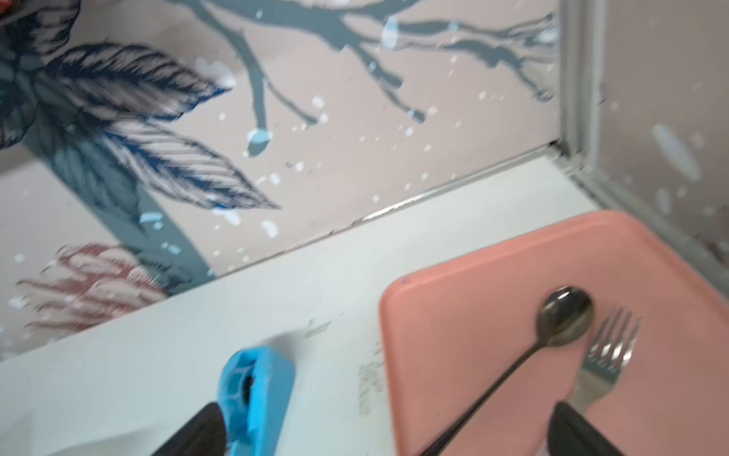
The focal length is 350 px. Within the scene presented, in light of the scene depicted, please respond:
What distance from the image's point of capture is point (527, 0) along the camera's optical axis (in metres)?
0.395

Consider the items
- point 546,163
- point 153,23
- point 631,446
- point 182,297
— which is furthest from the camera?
point 182,297

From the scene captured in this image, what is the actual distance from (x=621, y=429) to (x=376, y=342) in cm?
20.5

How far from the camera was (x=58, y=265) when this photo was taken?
529 mm

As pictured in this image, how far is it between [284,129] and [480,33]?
270mm

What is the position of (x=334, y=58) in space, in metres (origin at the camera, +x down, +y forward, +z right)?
(-0.190, 0.418, -0.035)

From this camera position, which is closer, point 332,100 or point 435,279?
point 435,279

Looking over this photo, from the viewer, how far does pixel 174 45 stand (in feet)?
1.297

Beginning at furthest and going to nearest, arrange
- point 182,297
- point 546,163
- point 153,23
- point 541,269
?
point 182,297 → point 546,163 → point 153,23 → point 541,269

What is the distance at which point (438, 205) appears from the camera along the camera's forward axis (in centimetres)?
46.4

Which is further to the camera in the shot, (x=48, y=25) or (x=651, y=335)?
(x=48, y=25)

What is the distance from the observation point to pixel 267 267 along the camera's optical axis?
19.67 inches

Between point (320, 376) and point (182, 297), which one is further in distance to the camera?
point (182, 297)

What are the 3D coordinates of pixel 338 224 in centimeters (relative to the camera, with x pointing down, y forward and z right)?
(-0.6, 54.3, -3.9)

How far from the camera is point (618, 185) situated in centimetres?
43.3

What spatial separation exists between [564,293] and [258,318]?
1.110ft

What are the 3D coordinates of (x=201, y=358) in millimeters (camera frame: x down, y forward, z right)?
(142, 420, -189)

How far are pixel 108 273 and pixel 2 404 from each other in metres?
0.185

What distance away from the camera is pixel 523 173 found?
0.450 m

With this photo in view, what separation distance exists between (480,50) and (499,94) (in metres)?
0.064

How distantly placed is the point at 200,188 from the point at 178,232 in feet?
0.259

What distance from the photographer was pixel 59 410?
44.1cm

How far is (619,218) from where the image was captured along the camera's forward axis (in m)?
0.333
